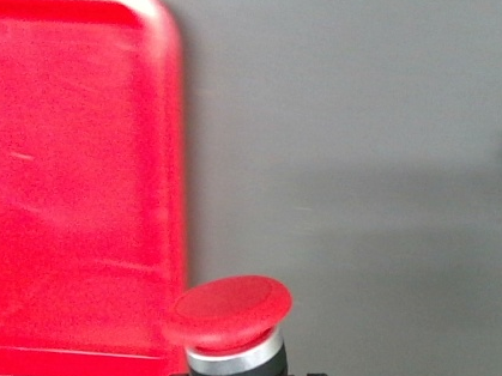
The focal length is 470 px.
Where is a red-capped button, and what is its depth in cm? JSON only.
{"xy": [228, 314], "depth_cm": 13.3}
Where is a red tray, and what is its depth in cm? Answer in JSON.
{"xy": [38, 212], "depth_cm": 38.1}
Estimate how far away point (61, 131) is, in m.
0.35
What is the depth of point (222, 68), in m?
0.33
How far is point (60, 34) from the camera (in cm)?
32.8
